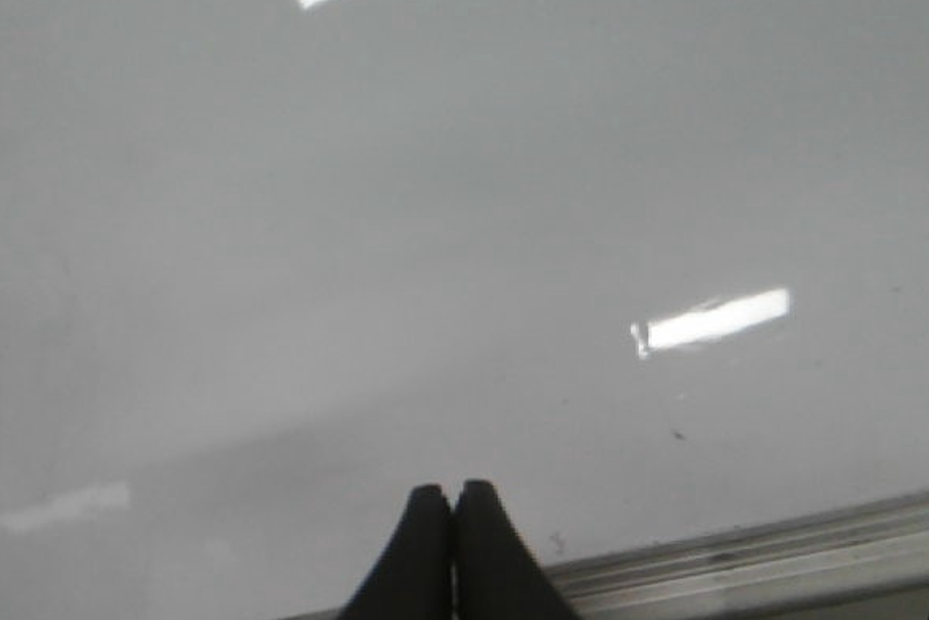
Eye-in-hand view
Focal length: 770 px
[request] Determine the lateral and vertical displacement of the end effector required to align it with the grey metal rail at (760, 558) in the gripper frame. No need to be exact. Tell me briefly.
[reply] About 73 mm to the right and 44 mm down.
[request] Compute the distance along the gripper's forward axis from the finger tips to the grey metal rail at (760, 558). No need to be exact. Tell me briefly.
[reply] Estimated 53 mm.
[request] Report the distance the board at (409, 202) lies ahead of the fingertips along the gripper's heading. No need to be exact. Tell me briefly.
[reply] About 91 mm along the axis.
[request] Lateral shift needed to align the end effector with the board at (409, 202)? No need to be exact. Tell me briefly.
[reply] Close to 9 mm to the left.
[request] I'd like to know the vertical offset, gripper frame, from my fingers' line to the board at (409, 202). No need to be exact. Tell me briefly.
[reply] Around 33 mm up, I think.
